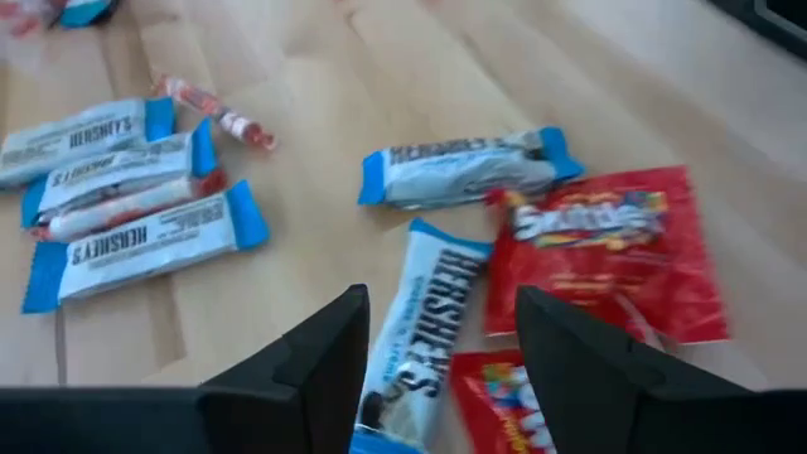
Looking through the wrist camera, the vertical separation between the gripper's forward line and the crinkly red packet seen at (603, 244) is 0.1 centimeters up.
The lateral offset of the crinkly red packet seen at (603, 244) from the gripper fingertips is 6.0 centimeters to the right.
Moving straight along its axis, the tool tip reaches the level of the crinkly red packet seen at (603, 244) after 3.9 centimeters.
